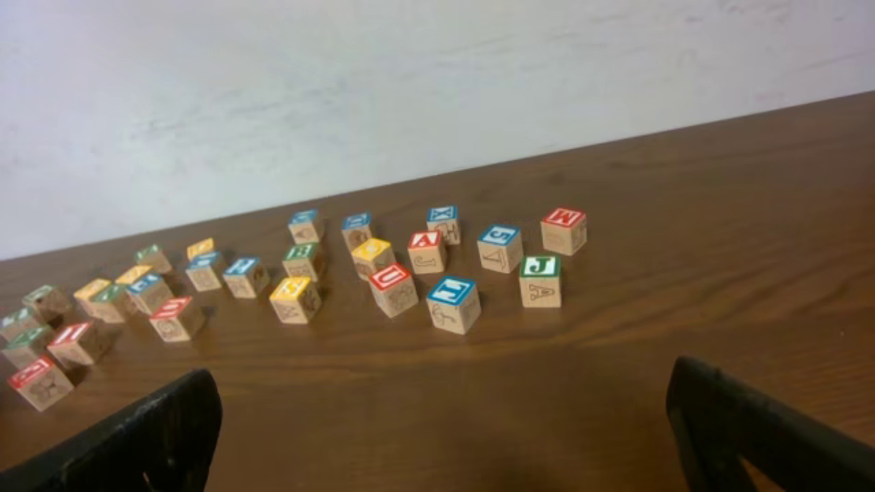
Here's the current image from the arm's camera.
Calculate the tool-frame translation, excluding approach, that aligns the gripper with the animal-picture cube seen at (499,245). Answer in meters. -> Right: 0.056 m; down: 0.091 m
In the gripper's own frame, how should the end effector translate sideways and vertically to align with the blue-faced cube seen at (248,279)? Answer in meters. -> Left: 0.188 m; down: 0.146 m
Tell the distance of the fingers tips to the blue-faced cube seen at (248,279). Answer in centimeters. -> 39.6 cm
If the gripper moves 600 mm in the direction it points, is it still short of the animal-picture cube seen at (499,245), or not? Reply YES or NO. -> NO
